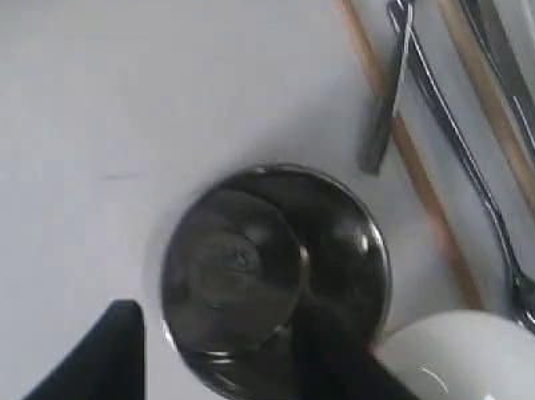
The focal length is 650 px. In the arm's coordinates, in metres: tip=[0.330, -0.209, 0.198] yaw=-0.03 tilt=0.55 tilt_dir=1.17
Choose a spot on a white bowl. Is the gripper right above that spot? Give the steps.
White bowl: pixel (496, 383)
Spot straight below the gripper: (129, 301)
Gap right in the picture ≈ 0.155 m
Gap up in the picture ≈ -0.032 m
Picture right, in the arm's axes = (cos(yaw), sin(yaw)) = (cos(-0.03), sin(-0.03)) = (1.000, -0.030)
Picture up, in the arm's axes = (-sin(yaw), cos(yaw)) = (0.030, 1.000)
Move = gap right × picture right + gap up × picture up = 0.155 × (1.000, -0.030) + (-0.032) × (0.030, 1.000) = (0.154, -0.037) m
Goal = tip + move = (0.330, -0.209) + (0.154, -0.037) = (0.484, -0.246) m
Length of the move = √(0.154² + (-0.037)²) = 0.158 m
Lined up (within 0.02 m)? 0.158 ≥ 0.02, so no
